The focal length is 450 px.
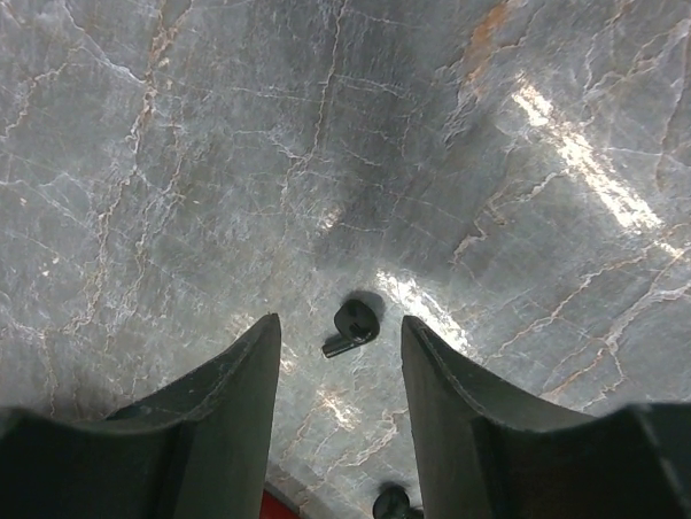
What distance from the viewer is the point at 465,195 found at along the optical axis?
152 mm

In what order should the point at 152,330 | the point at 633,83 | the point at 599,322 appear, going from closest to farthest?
the point at 633,83, the point at 599,322, the point at 152,330

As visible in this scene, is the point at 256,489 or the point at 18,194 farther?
the point at 18,194

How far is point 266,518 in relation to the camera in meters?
0.217

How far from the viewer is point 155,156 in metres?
0.173

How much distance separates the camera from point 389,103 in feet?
0.482

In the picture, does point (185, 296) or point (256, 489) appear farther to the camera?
point (185, 296)

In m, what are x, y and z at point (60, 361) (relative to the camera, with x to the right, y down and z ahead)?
(-0.148, 0.053, 0.230)

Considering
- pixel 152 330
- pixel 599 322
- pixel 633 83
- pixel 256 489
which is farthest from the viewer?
pixel 152 330

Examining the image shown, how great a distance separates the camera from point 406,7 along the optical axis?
13.5 centimetres

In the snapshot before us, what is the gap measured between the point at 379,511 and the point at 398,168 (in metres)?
0.158

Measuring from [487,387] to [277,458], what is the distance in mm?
166

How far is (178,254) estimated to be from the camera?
18.8 cm

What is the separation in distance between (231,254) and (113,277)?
62mm

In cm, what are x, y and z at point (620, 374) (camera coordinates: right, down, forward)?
(10.2, 4.3, 16.4)

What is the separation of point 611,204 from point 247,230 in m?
0.129

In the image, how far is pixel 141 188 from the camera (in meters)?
0.180

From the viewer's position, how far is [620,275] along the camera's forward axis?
151 millimetres

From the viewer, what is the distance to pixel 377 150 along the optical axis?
0.504 ft

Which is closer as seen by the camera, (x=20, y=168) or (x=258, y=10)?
(x=258, y=10)

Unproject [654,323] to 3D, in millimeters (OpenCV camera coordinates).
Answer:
(108, 22, 154)

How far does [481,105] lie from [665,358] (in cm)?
11.2

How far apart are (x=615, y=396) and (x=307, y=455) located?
0.451 ft
